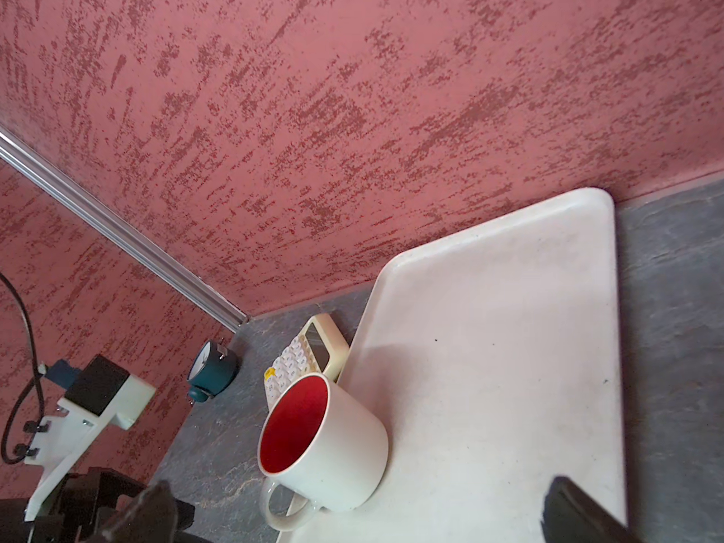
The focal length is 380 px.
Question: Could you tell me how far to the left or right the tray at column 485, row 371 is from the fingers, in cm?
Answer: right by 11.1 cm

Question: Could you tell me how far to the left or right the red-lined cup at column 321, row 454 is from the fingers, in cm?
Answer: left by 2.1 cm

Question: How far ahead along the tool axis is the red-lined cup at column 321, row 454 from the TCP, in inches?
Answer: 5.4 in

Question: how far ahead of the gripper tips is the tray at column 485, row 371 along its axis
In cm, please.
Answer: 18.5 cm

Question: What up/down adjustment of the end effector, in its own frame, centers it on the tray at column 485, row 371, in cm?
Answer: down by 10.9 cm

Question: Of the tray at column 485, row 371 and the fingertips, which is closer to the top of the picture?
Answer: the tray at column 485, row 371

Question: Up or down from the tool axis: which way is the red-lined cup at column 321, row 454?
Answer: down

